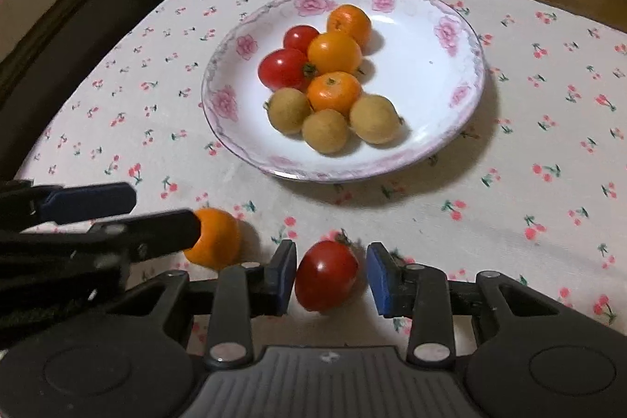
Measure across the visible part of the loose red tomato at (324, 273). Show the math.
Actual size ≈ 2.8 cm
Edge pixels: (309, 248), (343, 303)
Size in pixels = √((343 - 309)² + (303 - 248)²) = 65 px
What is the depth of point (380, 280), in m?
0.107
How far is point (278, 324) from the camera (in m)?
0.171
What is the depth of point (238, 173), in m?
0.222
